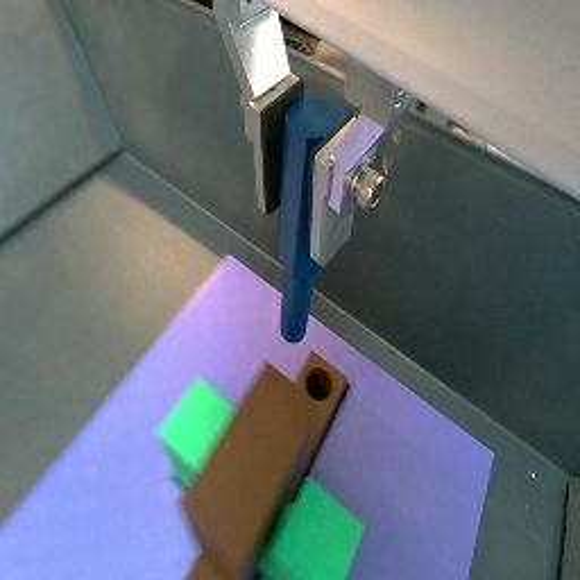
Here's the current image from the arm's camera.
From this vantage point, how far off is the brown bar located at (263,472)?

Its depth is about 5.7 in.

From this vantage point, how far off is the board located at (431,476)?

Its depth is about 8.9 in.

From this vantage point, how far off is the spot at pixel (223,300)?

Its depth is about 11.2 in.

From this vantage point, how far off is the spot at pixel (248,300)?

Its depth is about 11.3 in.

